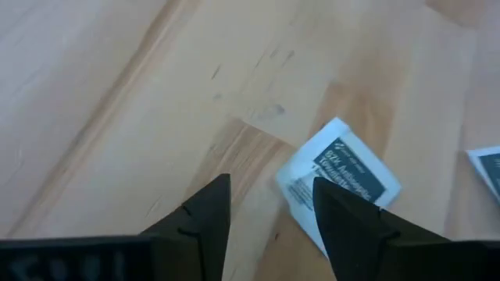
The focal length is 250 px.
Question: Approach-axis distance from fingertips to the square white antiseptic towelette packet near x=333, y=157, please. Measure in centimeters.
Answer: 2.6 cm

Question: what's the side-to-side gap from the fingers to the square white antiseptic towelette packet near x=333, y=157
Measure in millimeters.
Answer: Right by 33 mm

